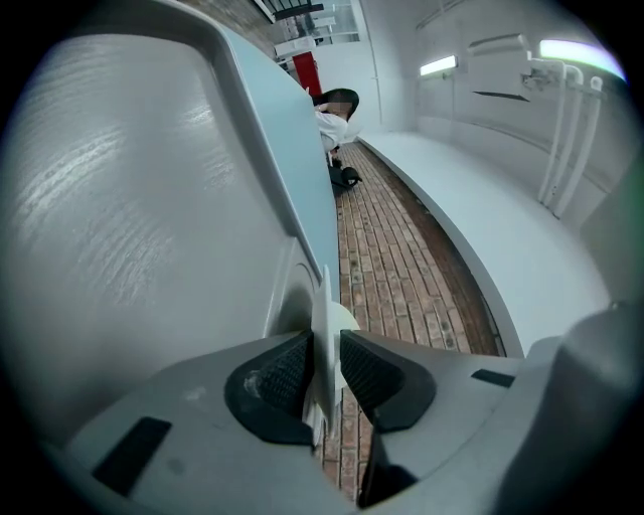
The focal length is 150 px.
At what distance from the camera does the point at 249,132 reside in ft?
0.30

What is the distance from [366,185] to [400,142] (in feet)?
5.73

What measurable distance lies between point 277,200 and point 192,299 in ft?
0.38

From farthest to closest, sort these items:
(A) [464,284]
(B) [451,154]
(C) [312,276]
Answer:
(B) [451,154], (A) [464,284], (C) [312,276]

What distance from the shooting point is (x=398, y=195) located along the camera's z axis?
1232 mm

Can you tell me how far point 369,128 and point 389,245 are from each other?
13.364 feet

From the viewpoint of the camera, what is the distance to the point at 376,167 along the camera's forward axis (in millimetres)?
1785

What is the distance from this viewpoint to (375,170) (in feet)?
5.64

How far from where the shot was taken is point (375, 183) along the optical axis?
1.46 metres

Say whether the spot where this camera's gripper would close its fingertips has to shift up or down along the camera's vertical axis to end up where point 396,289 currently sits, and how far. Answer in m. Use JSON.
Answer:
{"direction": "down", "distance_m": 0.100}

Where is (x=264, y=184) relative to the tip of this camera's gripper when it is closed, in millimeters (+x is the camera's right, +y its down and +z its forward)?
(-63, -119, 15)

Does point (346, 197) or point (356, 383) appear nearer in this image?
point (356, 383)

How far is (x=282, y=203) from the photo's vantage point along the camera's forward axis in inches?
5.67

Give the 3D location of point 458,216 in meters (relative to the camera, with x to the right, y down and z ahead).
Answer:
(0.787, -0.240, 0.720)

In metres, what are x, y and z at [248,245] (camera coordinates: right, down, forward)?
(-0.054, -0.008, 0.101)

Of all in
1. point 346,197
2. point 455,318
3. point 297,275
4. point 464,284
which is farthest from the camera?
point 346,197

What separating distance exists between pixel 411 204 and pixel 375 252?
62.4 cm

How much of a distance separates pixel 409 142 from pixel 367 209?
224.6cm

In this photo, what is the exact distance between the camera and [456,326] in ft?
1.64

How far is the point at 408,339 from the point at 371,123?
4.61 metres

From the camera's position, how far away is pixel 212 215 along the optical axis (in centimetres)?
7.1

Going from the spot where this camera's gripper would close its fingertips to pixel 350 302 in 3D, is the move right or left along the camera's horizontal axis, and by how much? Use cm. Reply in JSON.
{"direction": "right", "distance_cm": 11.0}

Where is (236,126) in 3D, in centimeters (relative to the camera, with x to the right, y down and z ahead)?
(-6.6, -9.8, 8.4)

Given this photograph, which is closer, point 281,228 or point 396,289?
point 281,228

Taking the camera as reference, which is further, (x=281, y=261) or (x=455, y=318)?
(x=455, y=318)

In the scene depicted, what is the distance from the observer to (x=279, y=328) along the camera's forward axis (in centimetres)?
12.1

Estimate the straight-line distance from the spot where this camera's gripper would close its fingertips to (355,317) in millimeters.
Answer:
581
